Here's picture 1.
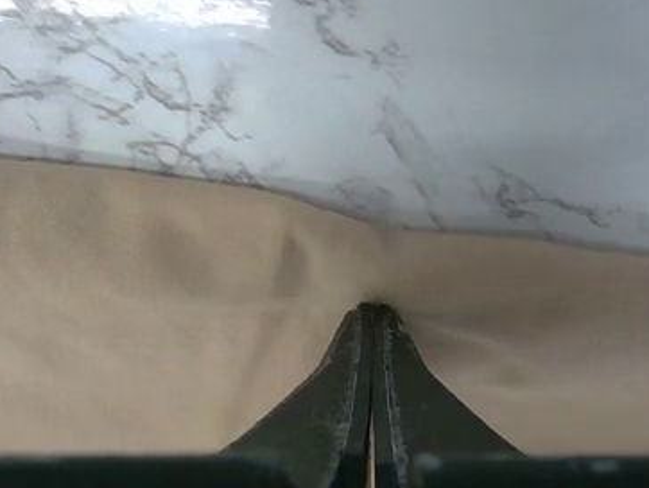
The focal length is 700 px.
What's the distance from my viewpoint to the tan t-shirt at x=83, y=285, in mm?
The tan t-shirt at x=83, y=285 is at a depth of 150 mm.

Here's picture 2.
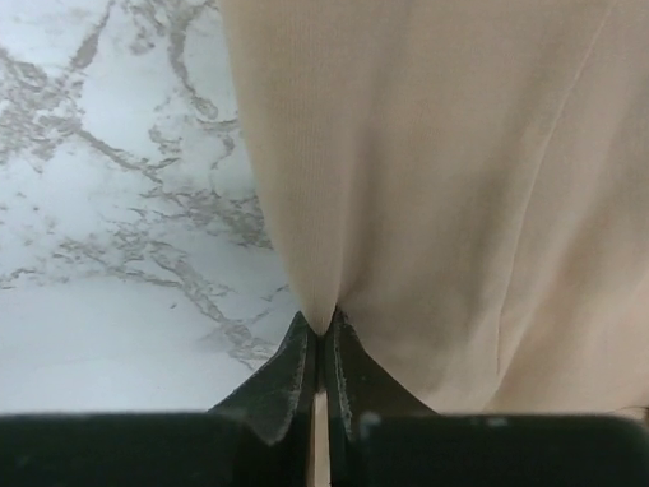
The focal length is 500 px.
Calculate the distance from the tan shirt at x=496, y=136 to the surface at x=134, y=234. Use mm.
Taking depth into account, the tan shirt at x=496, y=136 and the surface at x=134, y=234 are 88 mm apart.

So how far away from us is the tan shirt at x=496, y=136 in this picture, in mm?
Measured from the camera, the tan shirt at x=496, y=136 is 117 mm away.

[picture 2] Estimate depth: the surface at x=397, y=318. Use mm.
The range from the camera to the surface at x=397, y=318 is 148 mm.

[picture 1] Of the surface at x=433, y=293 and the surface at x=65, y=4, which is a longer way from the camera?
Depth comparison of the surface at x=433, y=293 and the surface at x=65, y=4: the farther is the surface at x=433, y=293.

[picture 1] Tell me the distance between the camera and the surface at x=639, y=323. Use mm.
The picture puts the surface at x=639, y=323 at a depth of 146 mm.

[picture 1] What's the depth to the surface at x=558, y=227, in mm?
The surface at x=558, y=227 is at a depth of 140 mm.

